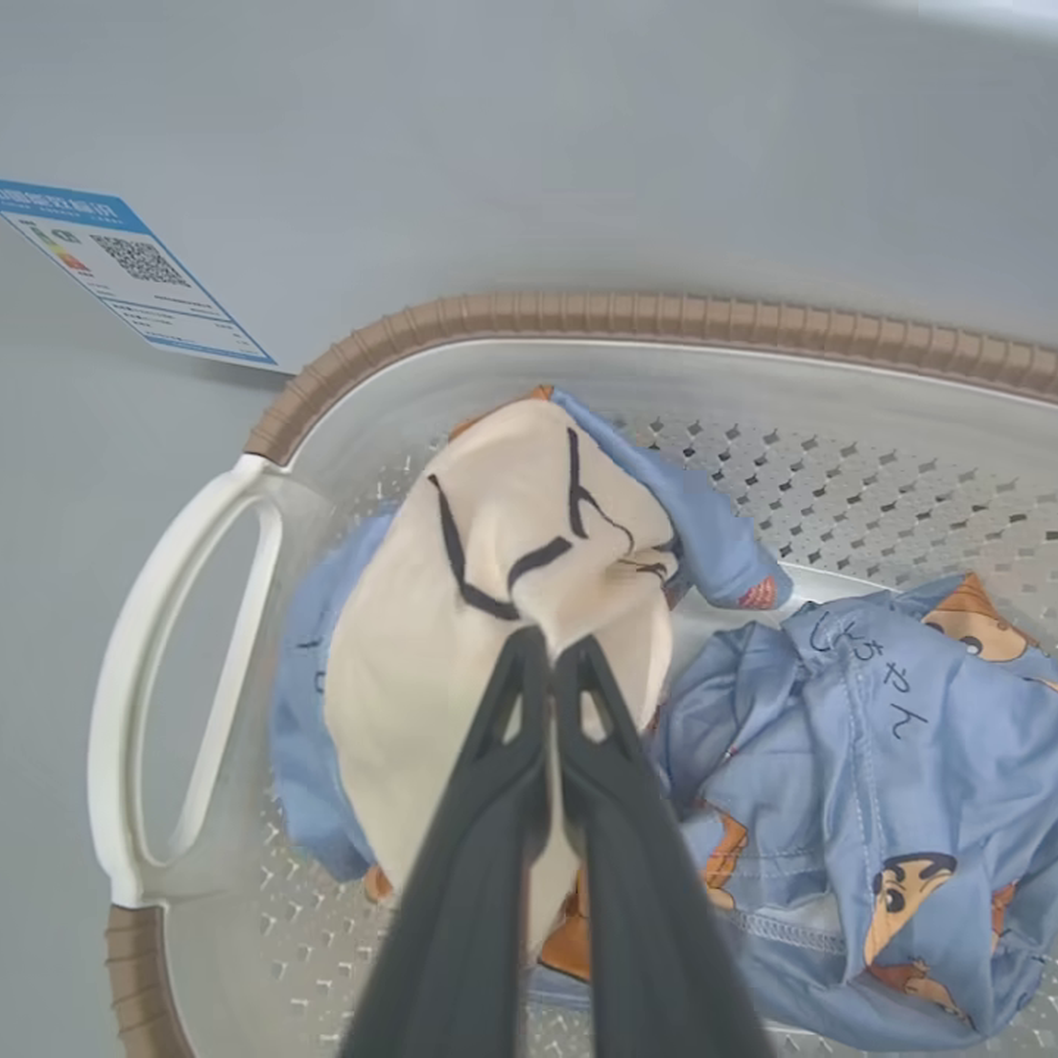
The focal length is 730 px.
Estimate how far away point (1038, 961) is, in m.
0.226
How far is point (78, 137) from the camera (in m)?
0.188
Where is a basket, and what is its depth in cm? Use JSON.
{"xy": [925, 450], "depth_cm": 20.8}
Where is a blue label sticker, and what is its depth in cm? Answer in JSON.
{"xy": [81, 225], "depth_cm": 23.5}
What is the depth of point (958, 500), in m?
0.226
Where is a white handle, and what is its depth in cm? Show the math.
Position in the image: (166, 578)
Edge pixels: (111, 896), (228, 472)
Apparent span = sqrt((228 - 111)**2 + (896 - 472)**2) = 440 px
Physical span ~ 10.3 cm
Depth = focal length * physical span / apparent span = 730 * 10.3 / 440 = 17.1 cm
